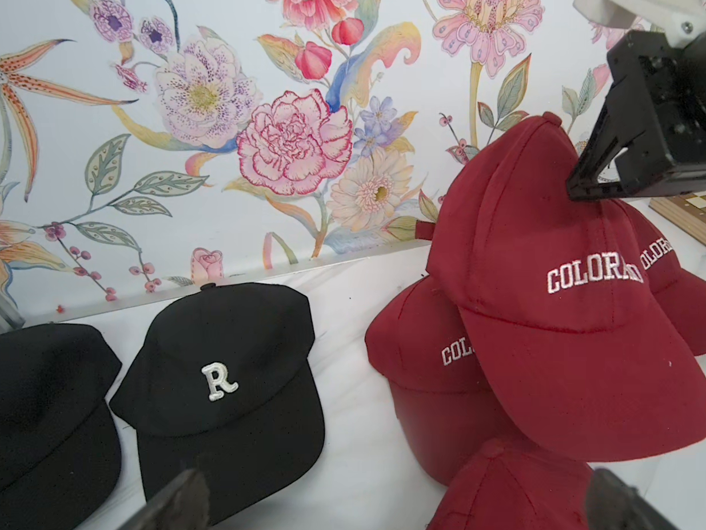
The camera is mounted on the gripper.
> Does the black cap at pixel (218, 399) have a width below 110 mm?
No
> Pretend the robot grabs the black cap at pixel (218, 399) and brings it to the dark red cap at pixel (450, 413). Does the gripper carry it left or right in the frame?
Right
